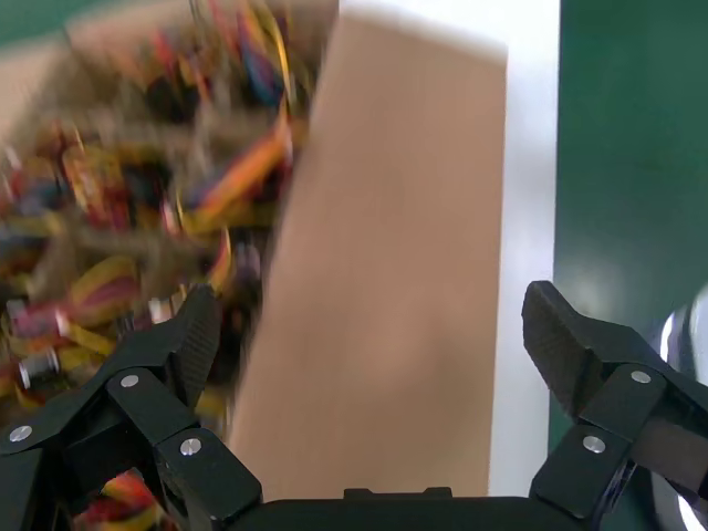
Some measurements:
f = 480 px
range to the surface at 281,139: 26.3 centimetres
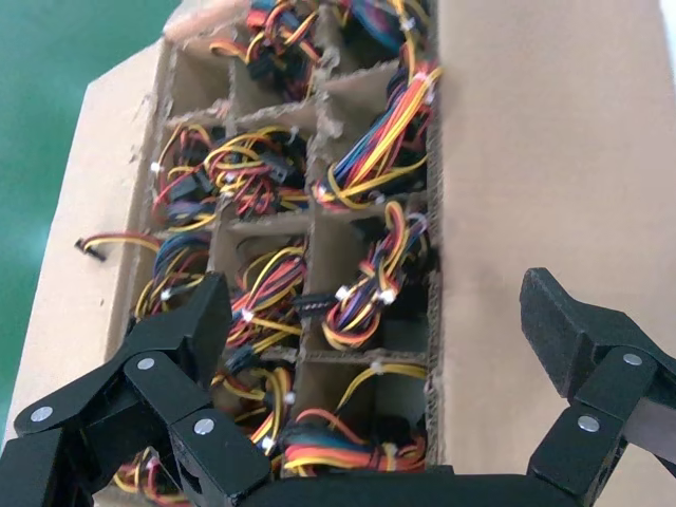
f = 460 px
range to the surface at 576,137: 23.4 centimetres
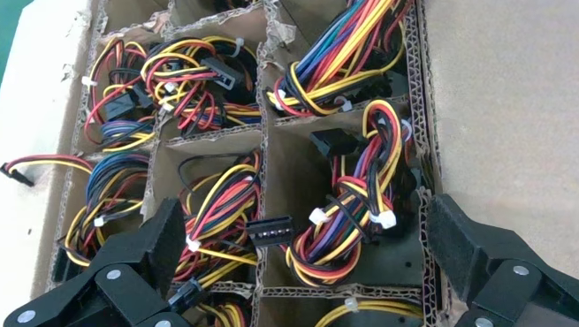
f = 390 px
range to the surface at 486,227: 12.5 centimetres
